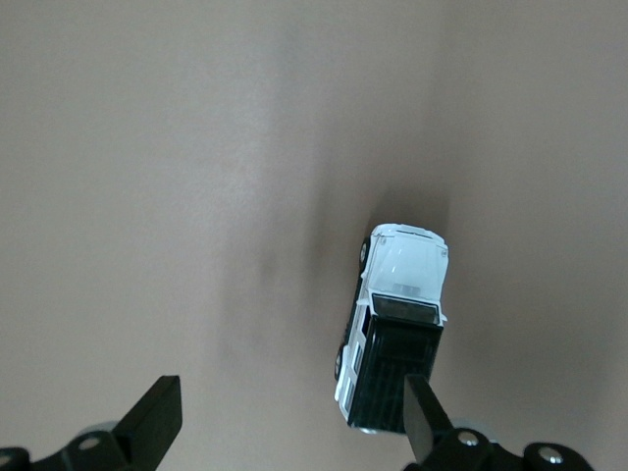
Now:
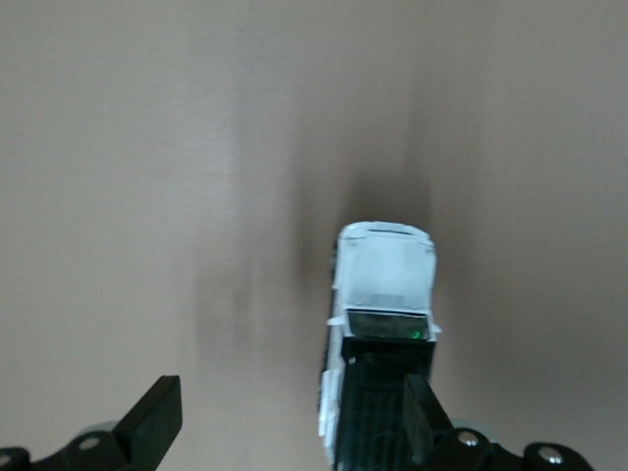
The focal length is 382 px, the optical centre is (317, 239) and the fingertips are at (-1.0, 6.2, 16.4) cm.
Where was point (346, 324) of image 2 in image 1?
[371, 305]
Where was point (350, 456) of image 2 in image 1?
[363, 413]
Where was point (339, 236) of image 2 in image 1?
[371, 234]
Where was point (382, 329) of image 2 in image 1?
[400, 312]
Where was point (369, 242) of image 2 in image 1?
[396, 241]
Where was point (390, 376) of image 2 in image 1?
[403, 350]
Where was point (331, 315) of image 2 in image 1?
[357, 298]
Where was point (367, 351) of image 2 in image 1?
[386, 328]
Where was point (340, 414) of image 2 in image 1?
[358, 379]
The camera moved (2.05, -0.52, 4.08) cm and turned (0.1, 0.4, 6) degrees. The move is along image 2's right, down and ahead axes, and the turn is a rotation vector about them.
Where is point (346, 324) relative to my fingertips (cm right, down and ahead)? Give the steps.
Same point in image 1: (371, 305)
Lens distortion: small
Without the rotation = (371, 305) rotated by (-0.1, -0.4, -6) degrees = (375, 300)
Parallax in x = 375 - 346 = 29 px
Pixels from centre = 375 - 317 = 58 px
Depth = (focal length × move right - pixels from centre × move ahead) / parallax = (382 × 2.05 - 58 × 4.08) / 29 = (783.1 - 236.64) / 29 = 546.46 / 29 = 18.8 cm
Right of the camera = (x - centre x) × depth / focal length = (346 - 317) × 18.8 / 382 = 1.4 cm
Down from the camera = (y - centre y) × depth / focal length = (324 - 239) × 18.8 / 382 = 4.2 cm
From the fingertips = (right, down, depth) - fingertips = (1.4, 4.2, 18.8) - (-1.0, 6.2, 16.4) = (2.4, -2.0, 2.4) cm
Would closing now pinch that exact spot? no
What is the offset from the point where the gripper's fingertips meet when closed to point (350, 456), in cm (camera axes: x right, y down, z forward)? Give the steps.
Same point in image 1: (363, 413)
Lens distortion: small
Without the rotation = (363, 413) rotated by (-0.1, -0.4, -6) degrees = (378, 408)
Parallax in y = 408 - 456 = -48 px
Pixels from centre = 408 - 239 = 169 px
Depth = (focal length × move down - pixels from centre × move ahead) / parallax = (382 × (-0.52) - 169 × 4.08) / (-48) = (-198.64 - 689.52) / (-48) = -888.16 / (-48) = 18.5 cm
Right of the camera = (x - centre x) × depth / focal length = (350 - 317) × 18.5 / 382 = 1.6 cm
Down from the camera = (y - centre y) × depth / focal length = (456 - 239) × 18.5 / 382 = 10.5 cm
From the fingertips = (right, down, depth) - fingertips = (1.6, 10.5, 18.5) - (-1.0, 6.2, 16.4) = (2.6, 4.3, 2.1) cm
Would closing now pinch that exact spot? no
